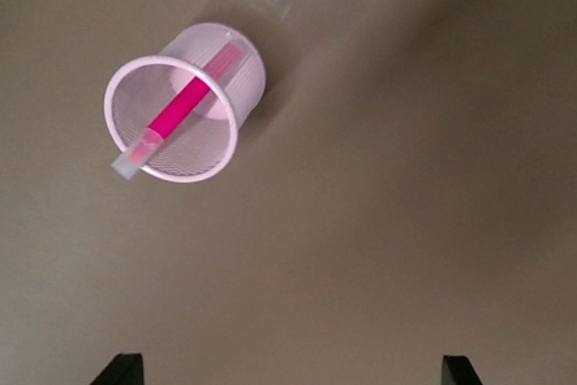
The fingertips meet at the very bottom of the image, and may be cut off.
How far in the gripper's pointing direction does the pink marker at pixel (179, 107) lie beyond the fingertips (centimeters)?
Roughly 18.0 centimeters

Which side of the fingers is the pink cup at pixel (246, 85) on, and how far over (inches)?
Left by 1.7 inches

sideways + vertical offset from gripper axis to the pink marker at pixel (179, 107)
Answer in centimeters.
Left by 8.8 centimeters, up by 9.2 centimeters

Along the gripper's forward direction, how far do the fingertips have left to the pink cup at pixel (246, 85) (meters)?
Roughly 0.181 meters

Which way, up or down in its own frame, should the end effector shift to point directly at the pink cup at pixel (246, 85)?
Up

